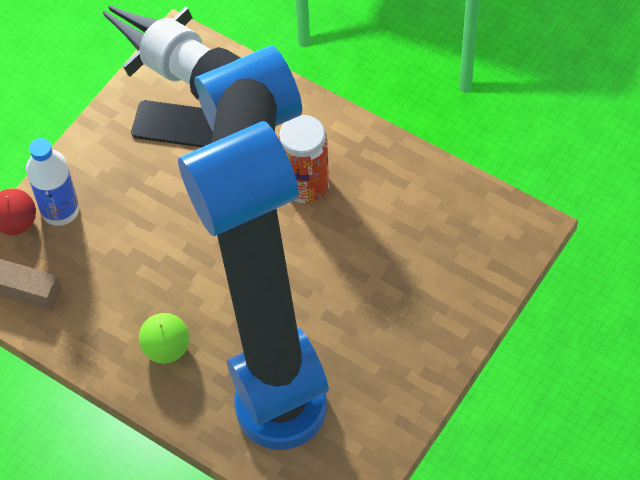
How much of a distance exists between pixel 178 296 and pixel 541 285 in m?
1.191

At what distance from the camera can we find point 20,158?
11.546 ft

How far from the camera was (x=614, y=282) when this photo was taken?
3.324 m

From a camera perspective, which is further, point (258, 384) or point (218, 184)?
point (258, 384)

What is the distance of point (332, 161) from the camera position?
2.442 metres

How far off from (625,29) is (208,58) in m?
1.832

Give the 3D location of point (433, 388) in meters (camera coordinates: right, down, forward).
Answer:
(0.157, 0.206, 2.249)

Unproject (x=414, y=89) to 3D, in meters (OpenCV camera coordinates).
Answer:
(0.209, -0.332, 3.581)

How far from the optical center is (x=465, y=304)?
2314mm

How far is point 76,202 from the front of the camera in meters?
2.390

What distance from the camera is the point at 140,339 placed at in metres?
2.248

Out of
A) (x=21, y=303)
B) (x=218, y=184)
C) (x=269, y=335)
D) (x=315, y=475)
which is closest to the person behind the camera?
(x=218, y=184)

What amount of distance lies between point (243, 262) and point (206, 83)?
24.4cm

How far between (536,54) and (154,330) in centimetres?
164.7

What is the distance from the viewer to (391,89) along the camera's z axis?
3583mm

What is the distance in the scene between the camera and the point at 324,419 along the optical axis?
2.224 meters

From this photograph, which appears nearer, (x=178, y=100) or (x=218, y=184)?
(x=218, y=184)
